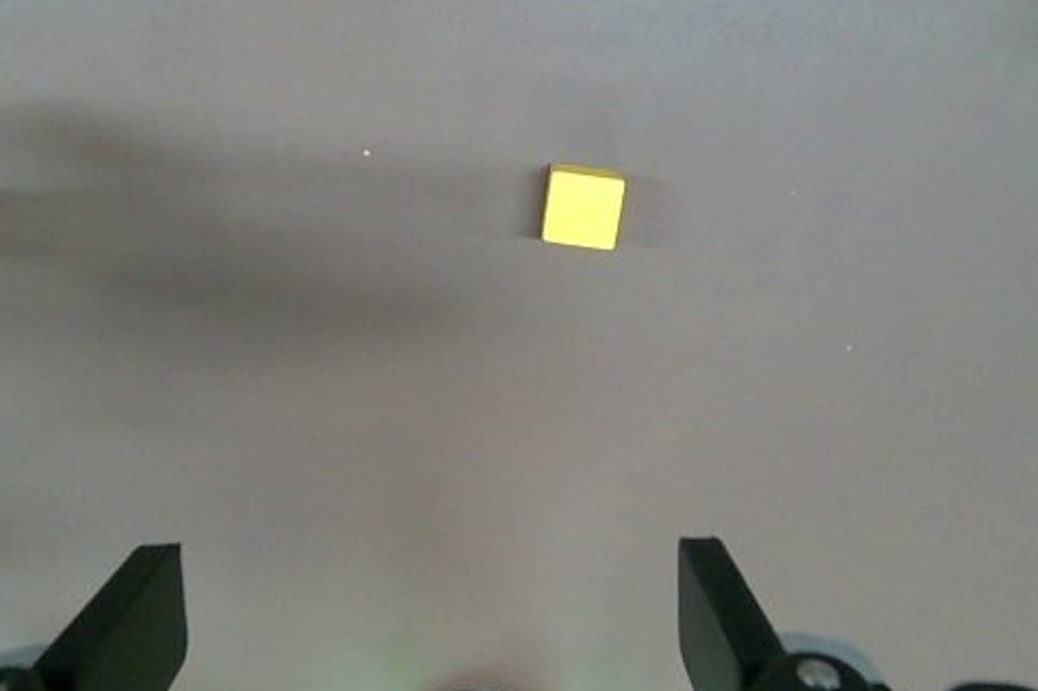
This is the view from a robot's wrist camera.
**Question:** narrower than 0.1 m, the yellow block? Format: JSON
**Answer:** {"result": true}

**Question:** what depth is the yellow block at
Measure in m. Format: JSON
**Answer:** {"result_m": 0.570}

